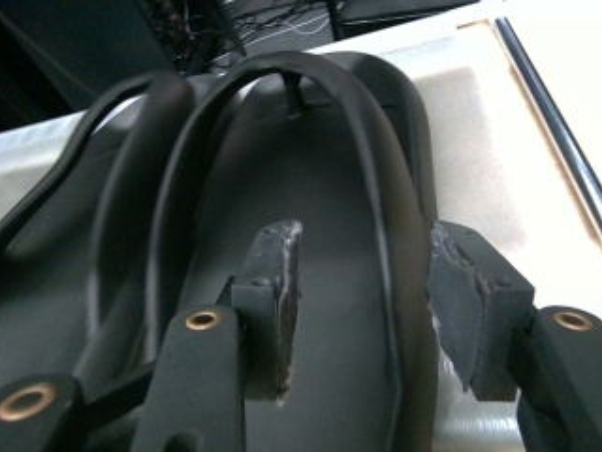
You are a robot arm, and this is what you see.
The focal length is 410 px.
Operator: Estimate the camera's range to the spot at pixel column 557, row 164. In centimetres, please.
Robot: 17.6 cm.
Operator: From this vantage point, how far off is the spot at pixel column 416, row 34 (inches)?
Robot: 11.2 in.
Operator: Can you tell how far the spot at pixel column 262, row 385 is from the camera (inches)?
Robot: 3.0 in.
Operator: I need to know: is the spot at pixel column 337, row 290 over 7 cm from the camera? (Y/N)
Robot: Y.
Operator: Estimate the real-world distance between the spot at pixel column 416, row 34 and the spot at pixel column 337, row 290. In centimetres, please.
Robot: 22.4 cm.
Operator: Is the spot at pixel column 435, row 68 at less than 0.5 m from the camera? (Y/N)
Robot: Y.
